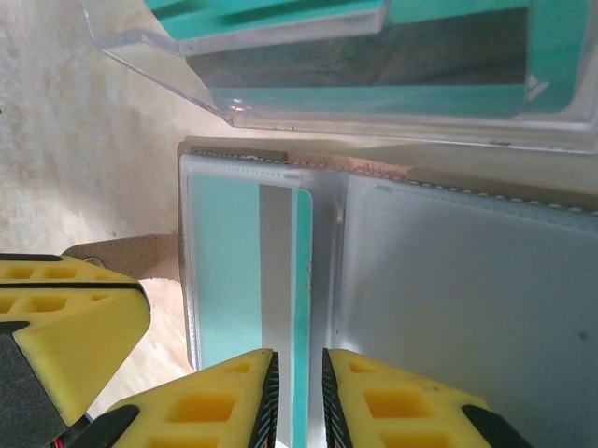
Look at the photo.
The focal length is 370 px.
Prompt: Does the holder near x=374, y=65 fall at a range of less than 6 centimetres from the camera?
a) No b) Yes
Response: a) No

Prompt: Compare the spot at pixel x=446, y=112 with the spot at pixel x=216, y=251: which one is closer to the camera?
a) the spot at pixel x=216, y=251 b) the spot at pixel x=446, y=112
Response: b) the spot at pixel x=446, y=112

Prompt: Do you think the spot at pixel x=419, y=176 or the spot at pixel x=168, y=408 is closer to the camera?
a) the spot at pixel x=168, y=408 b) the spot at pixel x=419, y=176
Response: a) the spot at pixel x=168, y=408

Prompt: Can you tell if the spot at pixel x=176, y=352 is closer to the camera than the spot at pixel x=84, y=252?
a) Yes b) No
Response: b) No

